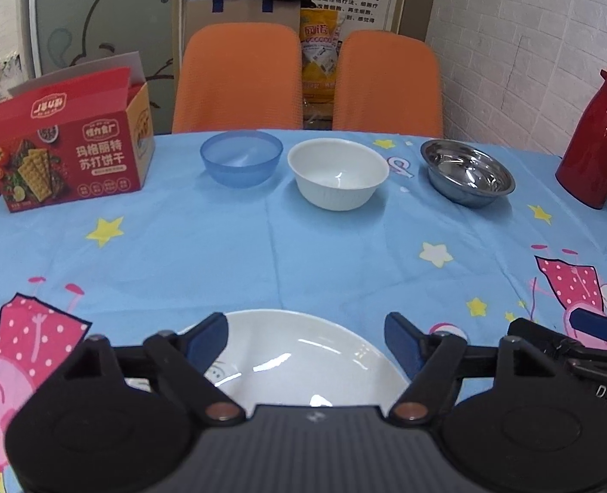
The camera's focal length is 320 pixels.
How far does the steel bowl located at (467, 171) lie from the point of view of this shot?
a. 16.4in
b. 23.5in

a. 16.4in

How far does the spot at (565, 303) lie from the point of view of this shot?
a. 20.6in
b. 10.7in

b. 10.7in

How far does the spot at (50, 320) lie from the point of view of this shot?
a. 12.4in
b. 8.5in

b. 8.5in

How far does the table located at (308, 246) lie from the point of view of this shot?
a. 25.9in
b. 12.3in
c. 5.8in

b. 12.3in

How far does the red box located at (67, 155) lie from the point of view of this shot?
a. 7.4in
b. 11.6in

b. 11.6in

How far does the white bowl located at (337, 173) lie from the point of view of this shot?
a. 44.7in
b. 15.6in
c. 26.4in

b. 15.6in

